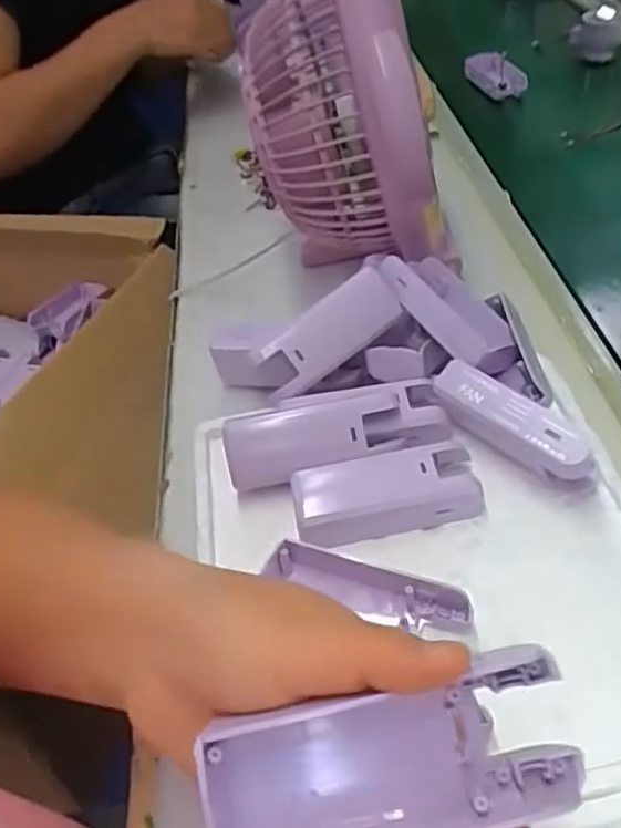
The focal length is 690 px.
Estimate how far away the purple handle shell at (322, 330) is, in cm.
45.7
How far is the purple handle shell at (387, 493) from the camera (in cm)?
40.7
